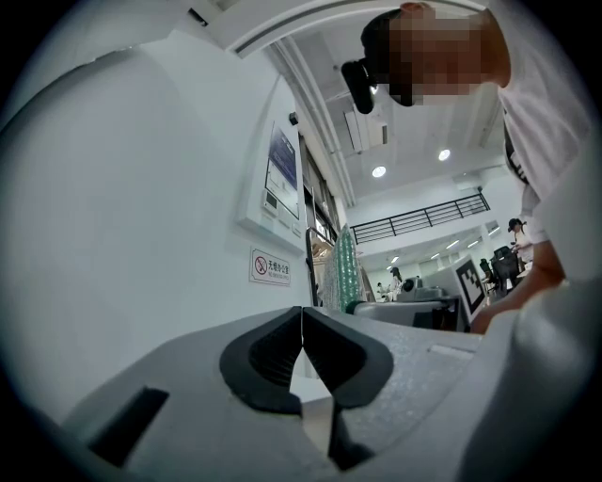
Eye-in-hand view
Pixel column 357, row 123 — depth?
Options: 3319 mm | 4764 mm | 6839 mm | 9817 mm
3319 mm
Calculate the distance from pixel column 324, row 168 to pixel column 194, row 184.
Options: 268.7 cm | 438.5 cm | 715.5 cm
438.5 cm
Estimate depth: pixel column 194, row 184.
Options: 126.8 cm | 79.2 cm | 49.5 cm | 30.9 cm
30.9 cm
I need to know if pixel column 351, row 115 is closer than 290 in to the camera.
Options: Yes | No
Yes
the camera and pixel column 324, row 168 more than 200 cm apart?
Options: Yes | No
Yes
